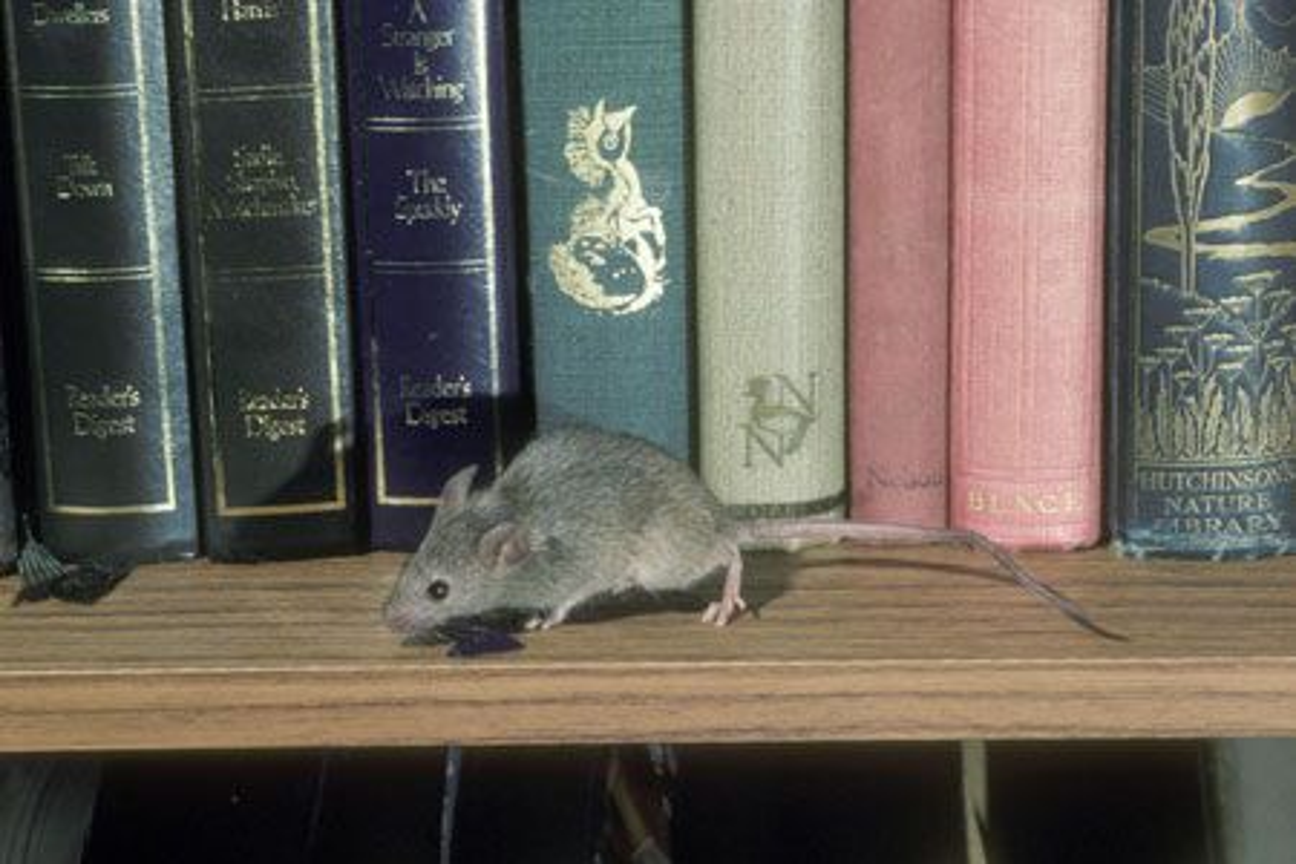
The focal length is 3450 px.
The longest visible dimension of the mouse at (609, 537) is 15 cm.
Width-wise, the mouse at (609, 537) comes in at 3 cm.
